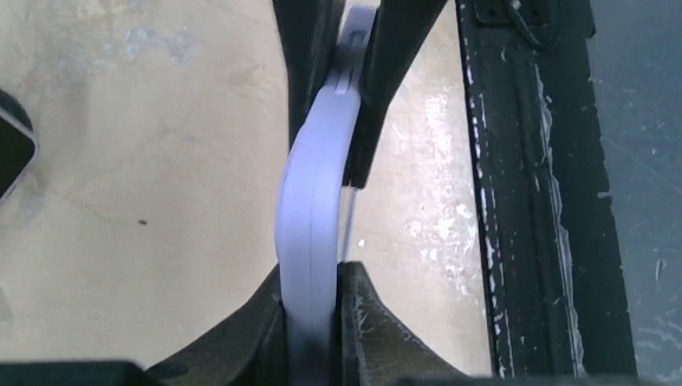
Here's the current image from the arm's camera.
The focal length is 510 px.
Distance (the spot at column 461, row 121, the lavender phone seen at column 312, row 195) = 36.0 cm
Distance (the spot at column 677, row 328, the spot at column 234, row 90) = 41.4 cm
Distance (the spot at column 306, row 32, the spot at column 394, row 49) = 2.2 cm
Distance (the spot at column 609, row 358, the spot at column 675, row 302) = 7.6 cm
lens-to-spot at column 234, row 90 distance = 43.1 cm
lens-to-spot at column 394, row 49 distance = 12.4 cm
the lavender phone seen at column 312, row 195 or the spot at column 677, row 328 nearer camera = the lavender phone seen at column 312, row 195
